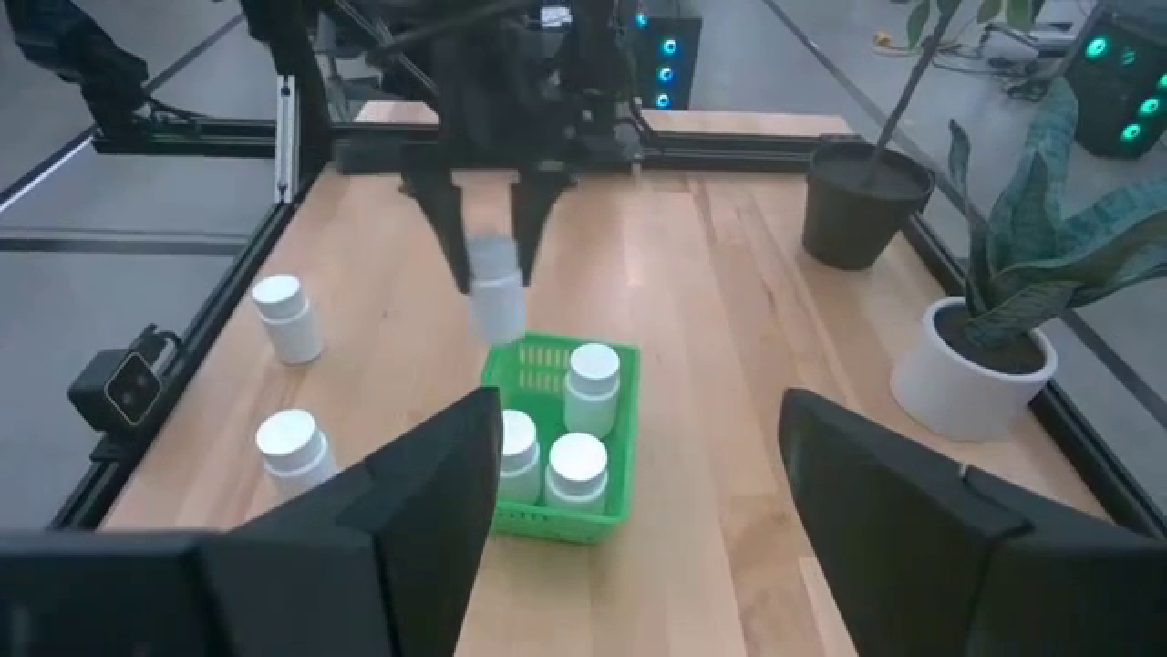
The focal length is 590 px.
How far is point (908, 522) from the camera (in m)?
0.07
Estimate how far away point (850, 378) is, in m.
0.52
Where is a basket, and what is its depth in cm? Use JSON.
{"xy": [524, 371], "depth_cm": 48.7}
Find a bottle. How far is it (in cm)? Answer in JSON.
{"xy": [278, 292], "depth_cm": 47.1}
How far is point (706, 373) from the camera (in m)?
0.52
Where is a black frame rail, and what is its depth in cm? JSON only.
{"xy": [682, 152], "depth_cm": 78.8}
